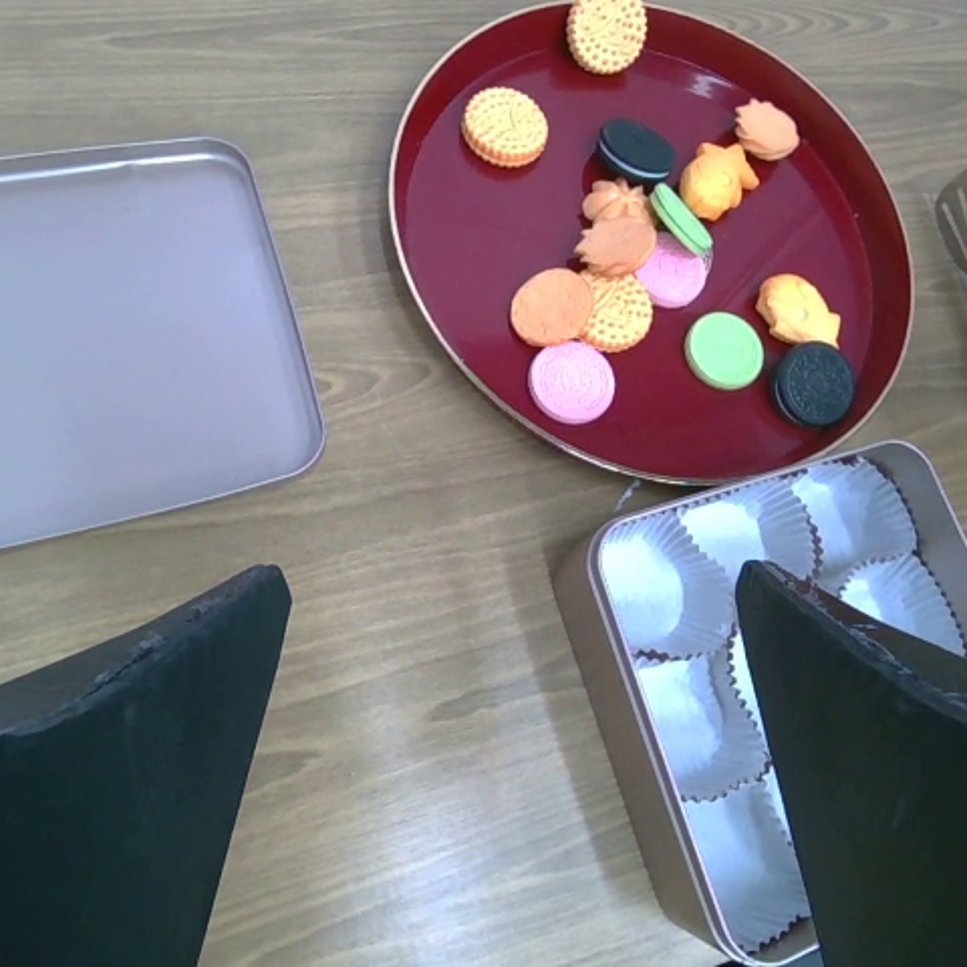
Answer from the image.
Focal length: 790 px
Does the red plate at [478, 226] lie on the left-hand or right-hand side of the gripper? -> left
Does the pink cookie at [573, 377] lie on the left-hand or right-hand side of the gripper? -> right
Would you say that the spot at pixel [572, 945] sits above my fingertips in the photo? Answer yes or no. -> no
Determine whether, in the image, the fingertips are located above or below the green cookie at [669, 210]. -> below
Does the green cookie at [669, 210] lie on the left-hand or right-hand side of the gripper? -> right
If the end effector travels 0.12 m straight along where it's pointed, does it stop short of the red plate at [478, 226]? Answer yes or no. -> yes
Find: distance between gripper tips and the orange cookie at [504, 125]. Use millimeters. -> 354
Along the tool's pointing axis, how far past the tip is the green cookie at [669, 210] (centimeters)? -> 30.2
